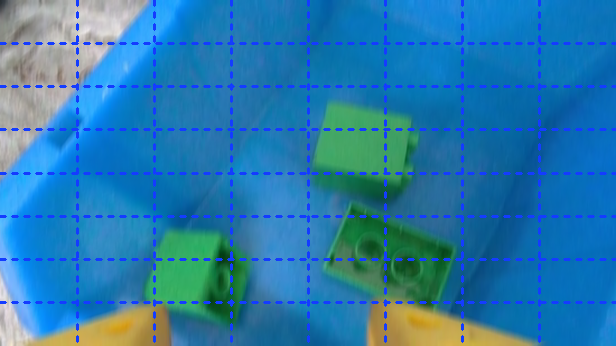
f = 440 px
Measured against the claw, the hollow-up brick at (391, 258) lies right.
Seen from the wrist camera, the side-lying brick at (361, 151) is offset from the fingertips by 41 mm right.
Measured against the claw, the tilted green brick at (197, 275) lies left.
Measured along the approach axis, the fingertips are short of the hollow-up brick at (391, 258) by 86 mm.
